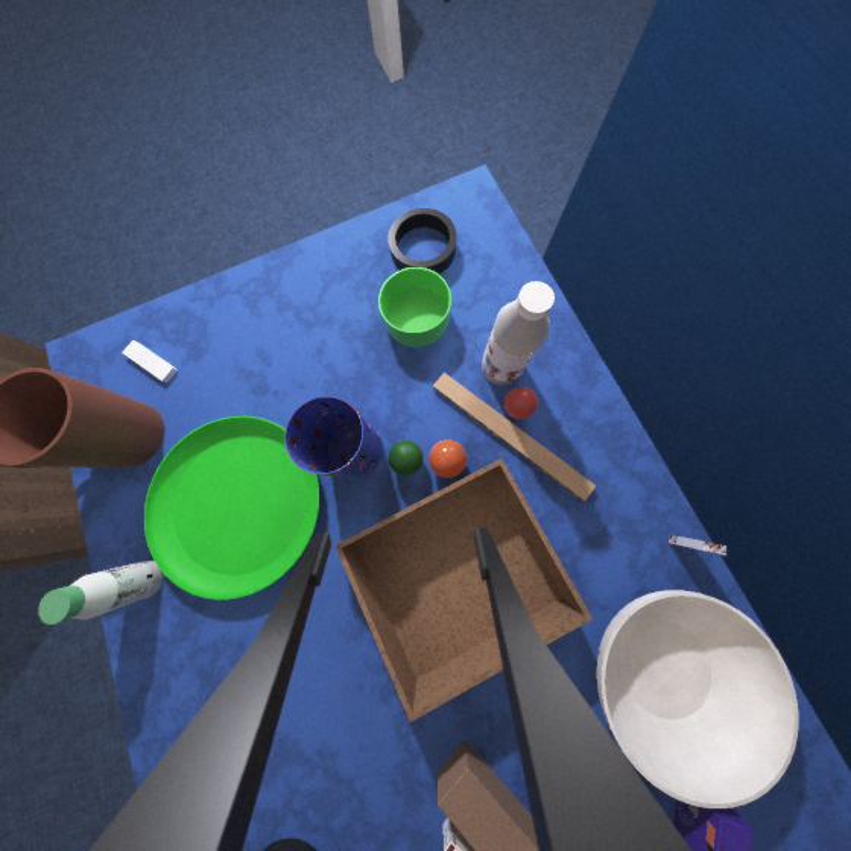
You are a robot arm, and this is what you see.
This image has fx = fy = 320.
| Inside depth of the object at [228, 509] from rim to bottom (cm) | 2 cm |
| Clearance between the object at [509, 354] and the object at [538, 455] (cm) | 3 cm |
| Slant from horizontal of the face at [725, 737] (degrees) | 38° |
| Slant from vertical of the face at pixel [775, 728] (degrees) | 18° |
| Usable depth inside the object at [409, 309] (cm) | 4 cm |
